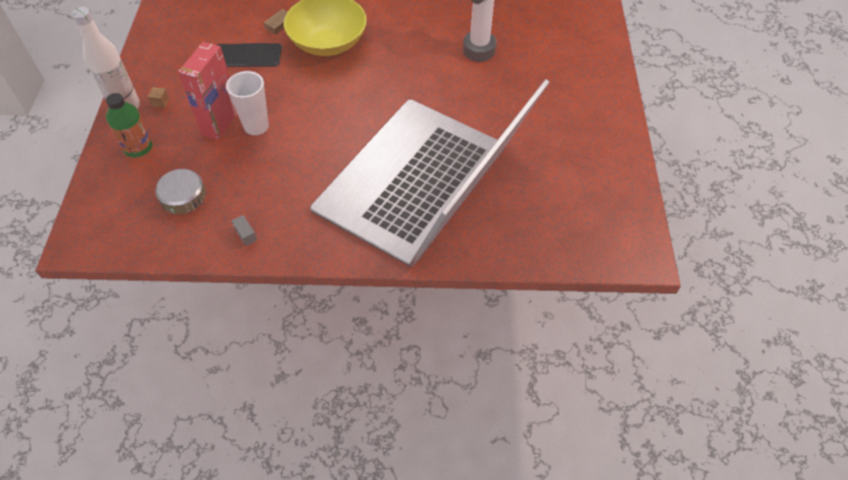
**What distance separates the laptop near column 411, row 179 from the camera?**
133 cm

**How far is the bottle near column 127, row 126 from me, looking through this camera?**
131 cm

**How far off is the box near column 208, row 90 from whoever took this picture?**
131 cm

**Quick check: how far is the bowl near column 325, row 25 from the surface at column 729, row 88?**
146 cm

